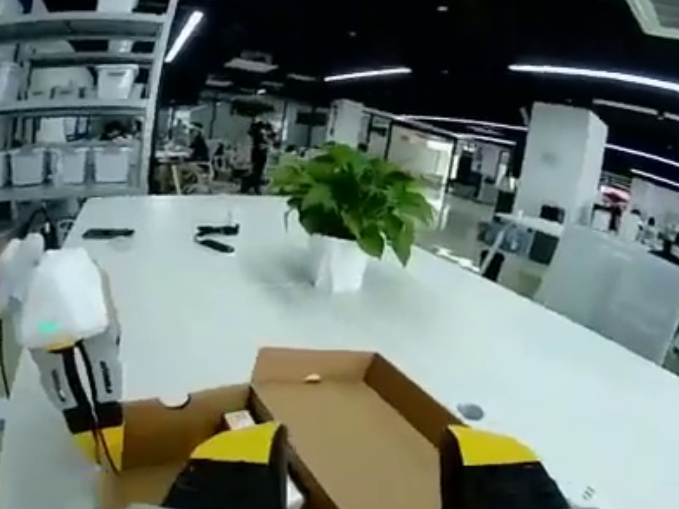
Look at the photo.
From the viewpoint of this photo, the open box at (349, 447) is 0.9 ft away.
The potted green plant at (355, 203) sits 2.4 ft from the camera.
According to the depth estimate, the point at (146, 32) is 6.1 ft from the camera.
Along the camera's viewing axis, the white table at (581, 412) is 1.5 ft out.
